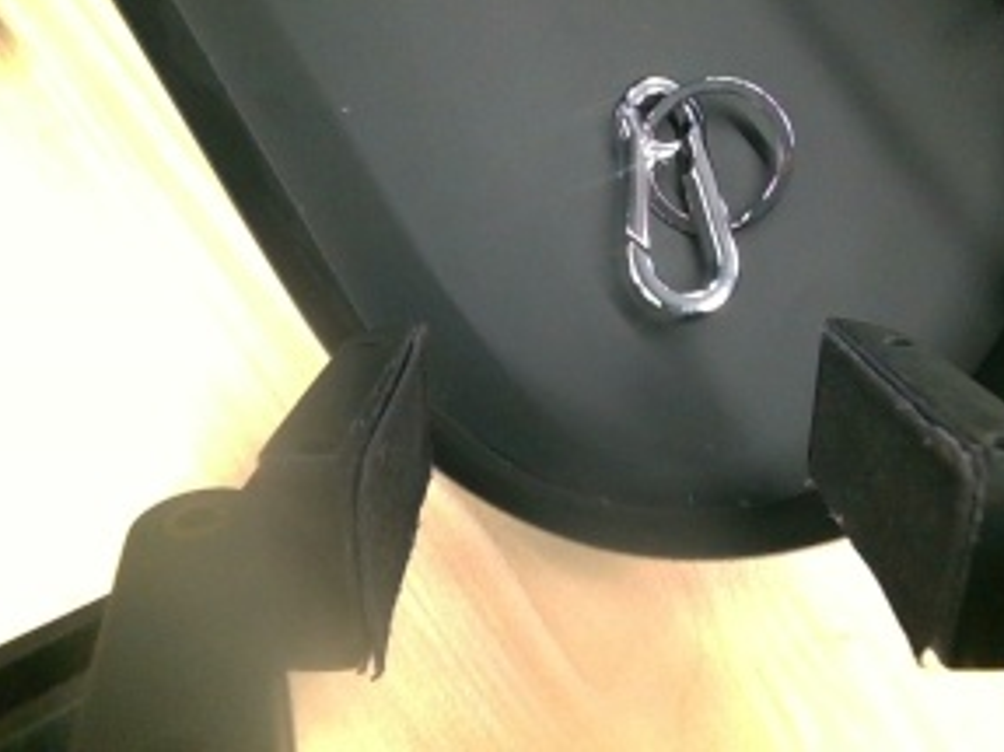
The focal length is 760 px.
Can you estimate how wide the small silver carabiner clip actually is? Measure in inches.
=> Roughly 1.2 inches
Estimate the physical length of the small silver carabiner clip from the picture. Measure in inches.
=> Roughly 1.9 inches
